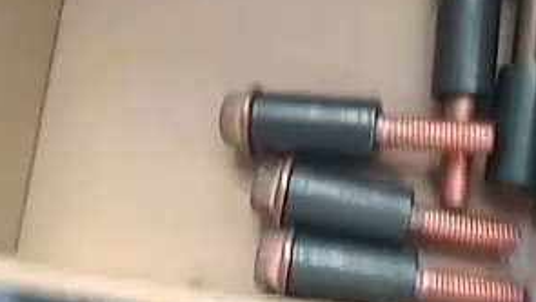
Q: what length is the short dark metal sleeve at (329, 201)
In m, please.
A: About 0.03 metres, I think.
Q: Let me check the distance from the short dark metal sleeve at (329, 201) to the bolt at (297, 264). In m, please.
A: They're about 0.02 metres apart.
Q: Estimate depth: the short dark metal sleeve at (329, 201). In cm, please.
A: Close to 22 centimetres.
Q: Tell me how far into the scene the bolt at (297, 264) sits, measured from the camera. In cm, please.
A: Somewhere near 22 centimetres.
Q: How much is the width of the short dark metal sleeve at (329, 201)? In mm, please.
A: Somewhere near 16 millimetres.
